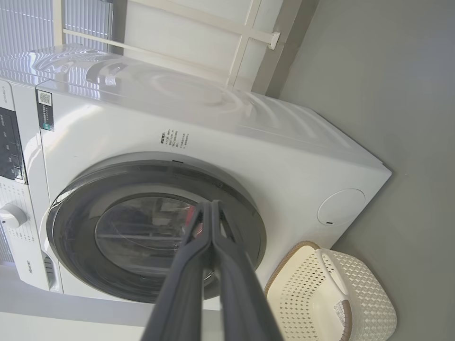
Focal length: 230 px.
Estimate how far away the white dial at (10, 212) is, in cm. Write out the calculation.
True size ≈ 5.3 cm
Endpoints: (5, 204), (19, 226)
Size in the image = sqrt((19 - 5)^2 + (226 - 204)^2) = 26 px
Depth = focal length * true size / size in the image = 230 * 5.3 / 26 = 46.9 cm
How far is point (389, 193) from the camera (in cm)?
45.3
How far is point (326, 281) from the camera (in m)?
0.559
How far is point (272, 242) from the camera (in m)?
0.525
